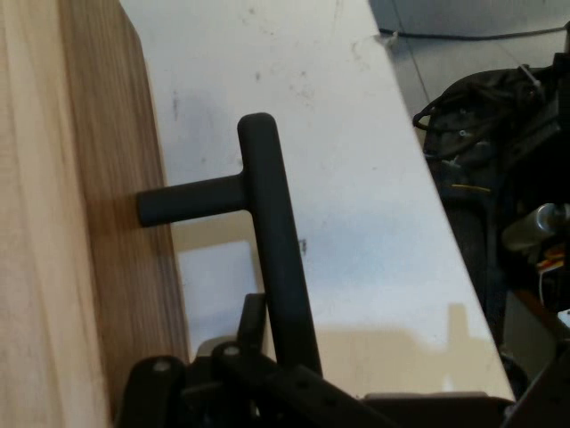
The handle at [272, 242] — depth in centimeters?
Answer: 18.1 centimeters
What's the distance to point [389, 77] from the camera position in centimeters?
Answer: 26.7 centimeters
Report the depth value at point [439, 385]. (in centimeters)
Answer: 24.2 centimeters
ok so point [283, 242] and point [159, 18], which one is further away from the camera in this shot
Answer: point [159, 18]
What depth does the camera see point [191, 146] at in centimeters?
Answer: 26.8 centimeters
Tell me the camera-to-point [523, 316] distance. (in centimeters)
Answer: 15.8 centimeters
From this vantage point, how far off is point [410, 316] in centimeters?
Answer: 24.8 centimeters
